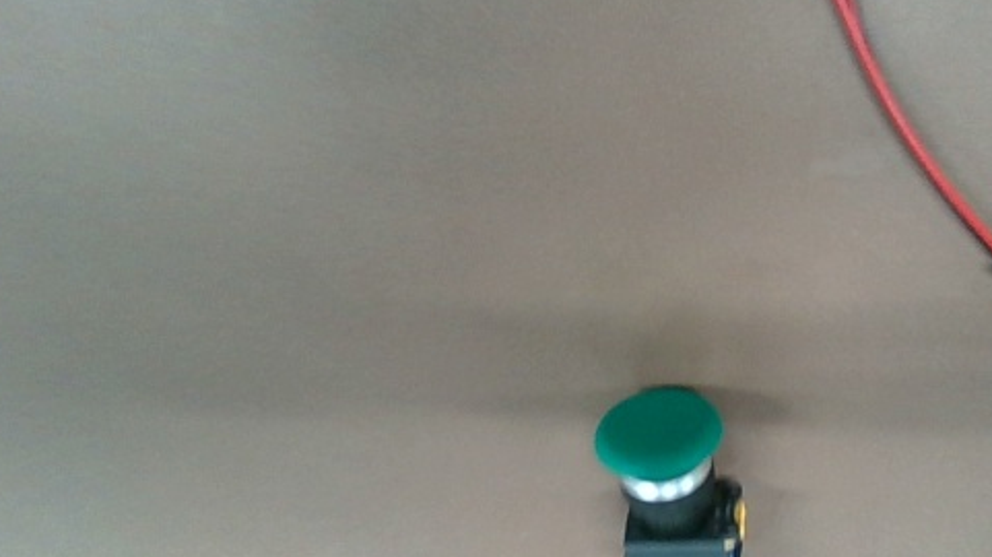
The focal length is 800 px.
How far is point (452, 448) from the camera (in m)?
0.280
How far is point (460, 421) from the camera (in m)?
0.273
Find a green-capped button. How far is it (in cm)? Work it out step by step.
Position in the image: (663, 432)
Opposite edges: (601, 460), (714, 410)
Span in pixels = sqrt((714 - 601)^2 + (460 - 410)^2) = 124 px
True span ≈ 3.7 cm
Depth = focal length * true span / span in pixels = 800 * 3.7 / 124 = 23.9 cm
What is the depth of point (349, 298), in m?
0.256
